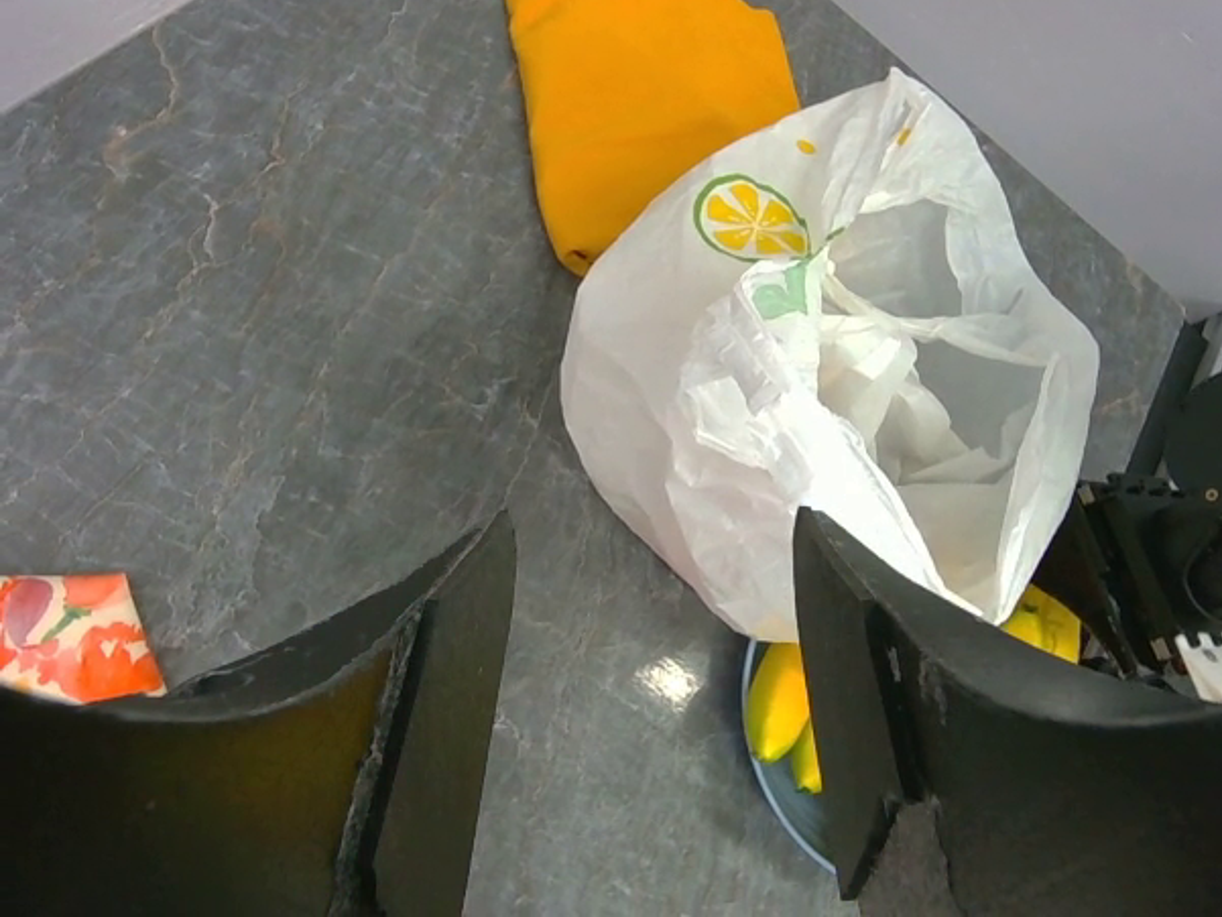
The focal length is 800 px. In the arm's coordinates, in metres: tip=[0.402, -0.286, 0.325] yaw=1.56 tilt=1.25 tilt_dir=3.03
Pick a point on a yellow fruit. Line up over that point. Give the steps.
Yellow fruit: at (779, 698)
Spot straight below the gripper: (501, 659)
Gap right in the picture ≈ 0.142 m
Gap up in the picture ≈ -0.020 m
Picture right, in the arm's axes = (cos(yaw), sin(yaw)) = (cos(1.56), sin(1.56)) = (0.011, 1.000)
Picture up, in the arm's axes = (-sin(yaw), cos(yaw)) = (-1.000, 0.011)
Move = gap right * picture right + gap up * picture up = 0.142 * (0.011, 1.000) + (-0.020) * (-1.000, 0.011) = (0.022, 0.142) m
Target = tip + move = (0.402, -0.286) + (0.022, 0.142) = (0.424, -0.144) m
Distance to move = sqrt(0.022^2 + 0.142^2) = 0.144 m
Lined up before the move (within 0.02 m)? 0.144 >= 0.02, so no
